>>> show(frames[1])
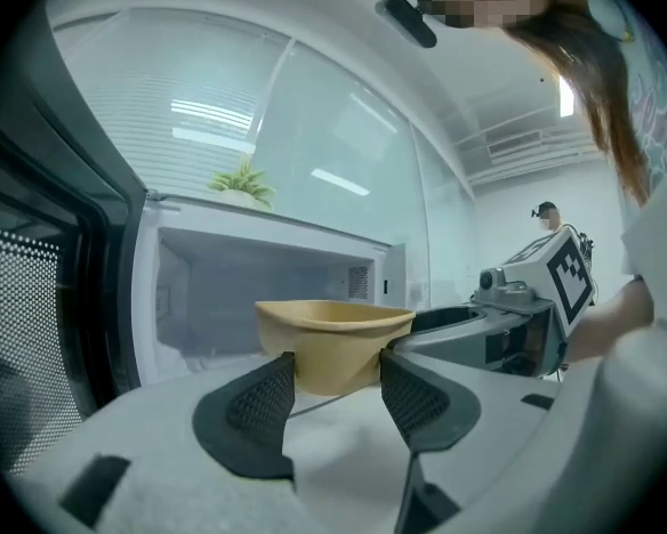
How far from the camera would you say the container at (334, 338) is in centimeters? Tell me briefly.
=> The depth is 8.3 centimeters.
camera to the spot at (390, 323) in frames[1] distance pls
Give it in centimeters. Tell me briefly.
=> About 9.6 centimeters from the camera.
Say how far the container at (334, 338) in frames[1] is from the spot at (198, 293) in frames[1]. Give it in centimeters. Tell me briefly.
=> 37.9 centimeters or so.
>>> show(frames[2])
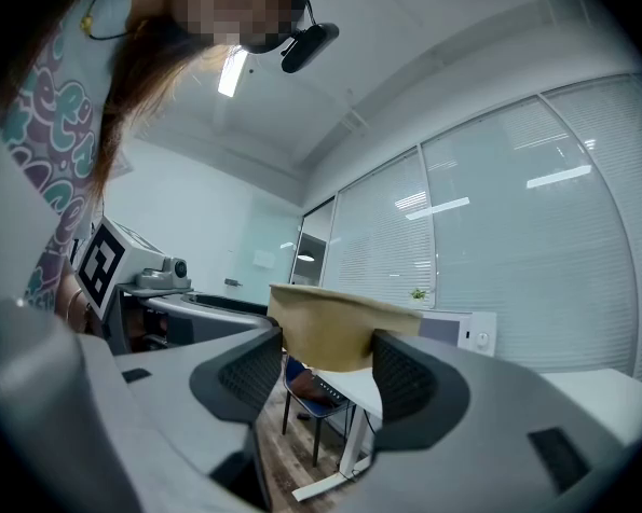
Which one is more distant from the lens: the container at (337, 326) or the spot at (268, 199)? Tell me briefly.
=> Looks like the spot at (268, 199).
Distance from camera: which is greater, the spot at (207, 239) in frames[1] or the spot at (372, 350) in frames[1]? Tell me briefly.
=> I'd go with the spot at (207, 239) in frames[1].
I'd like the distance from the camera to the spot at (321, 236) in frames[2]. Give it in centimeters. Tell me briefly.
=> Looks like 216.3 centimeters.
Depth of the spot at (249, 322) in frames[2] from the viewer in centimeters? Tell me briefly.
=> It's 9.5 centimeters away.
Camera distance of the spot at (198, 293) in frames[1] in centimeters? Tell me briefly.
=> It's about 31.7 centimeters away.
